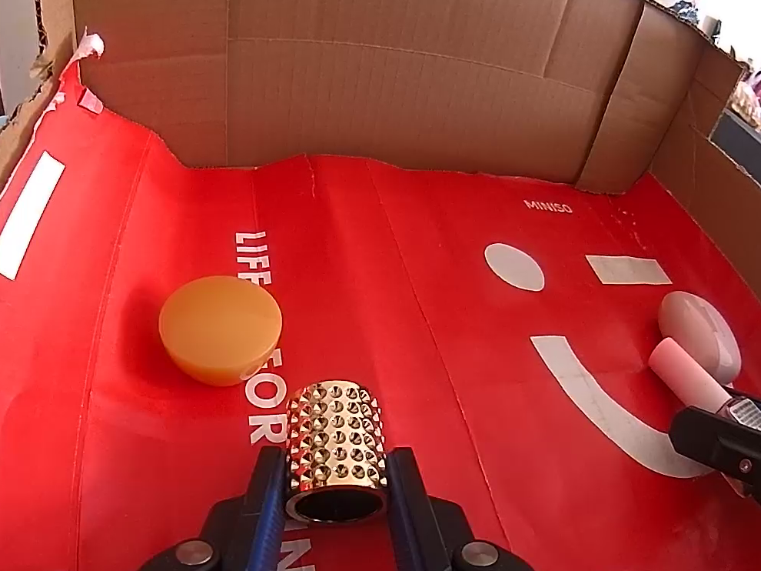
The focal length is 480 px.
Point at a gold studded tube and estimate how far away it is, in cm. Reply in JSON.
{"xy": [335, 442], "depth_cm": 11.1}
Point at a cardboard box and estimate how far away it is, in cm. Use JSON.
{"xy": [267, 29], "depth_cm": 17.2}
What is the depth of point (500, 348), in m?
0.17
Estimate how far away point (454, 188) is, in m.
0.24
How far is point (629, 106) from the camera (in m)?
0.22
